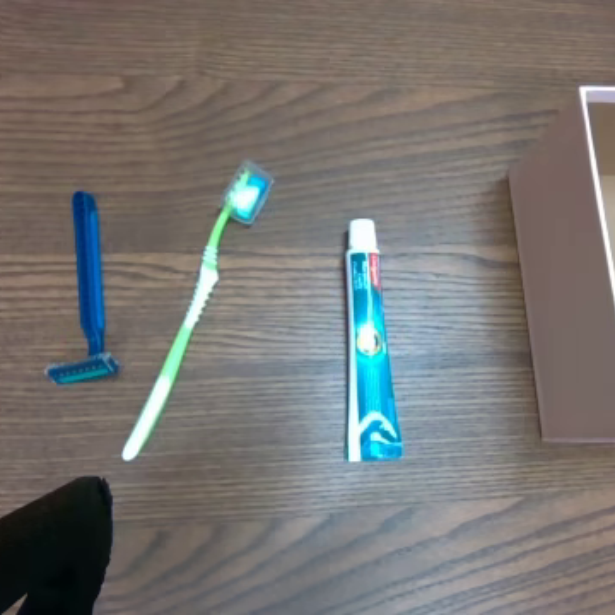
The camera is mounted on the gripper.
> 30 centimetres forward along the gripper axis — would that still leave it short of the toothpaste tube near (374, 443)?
No
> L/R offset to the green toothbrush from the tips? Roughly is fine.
About 8 centimetres left, I think.
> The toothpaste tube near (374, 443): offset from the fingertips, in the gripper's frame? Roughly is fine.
Shift 1 centimetre left, 14 centimetres down and 18 centimetres forward.
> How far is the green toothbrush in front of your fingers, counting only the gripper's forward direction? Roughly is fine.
Estimated 27 centimetres.
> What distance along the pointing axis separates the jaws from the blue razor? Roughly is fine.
Close to 19 centimetres.
